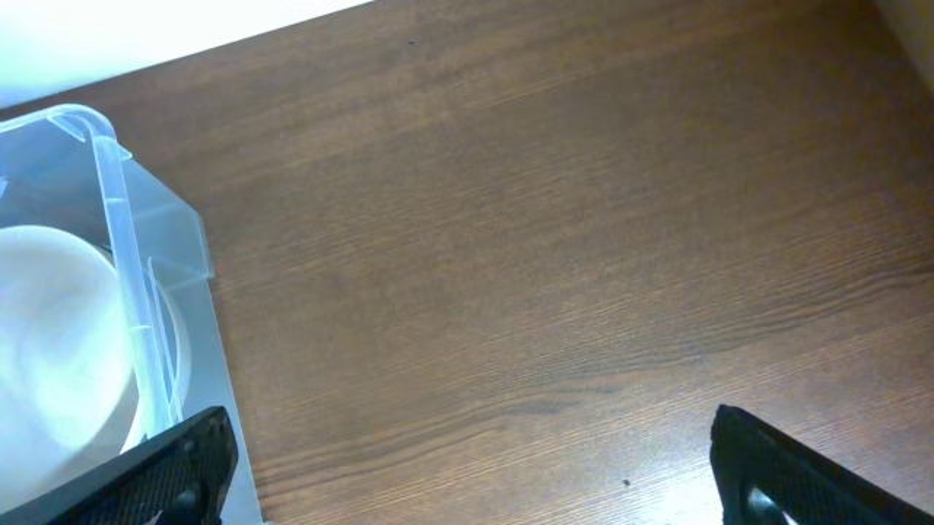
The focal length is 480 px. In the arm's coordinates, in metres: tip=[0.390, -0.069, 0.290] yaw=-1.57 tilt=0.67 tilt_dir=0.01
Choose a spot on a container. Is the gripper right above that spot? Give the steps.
Container: at (76, 184)
Spot straight below the gripper: (468, 391)
Error right in the picture ≈ -0.277 m
Error up in the picture ≈ 0.142 m
Picture right, in the arm's axes = (cos(yaw), sin(yaw)) = (cos(-1.57), sin(-1.57)) = (0.001, -1.000)
Picture up, in the arm's axes = (-sin(yaw), cos(yaw)) = (1.000, 0.001)
Move = error right × picture right + error up × picture up = -0.277 × (0.001, -1.000) + 0.142 × (1.000, 0.001) = (0.142, 0.277) m
Goal = tip + move = (0.390, -0.069) + (0.142, 0.277) = (0.532, 0.208) m
Distance to move = √(0.142² + 0.277²) = 0.311 m
Lined up (within 0.02 m)? 0.311 ≥ 0.02, so no
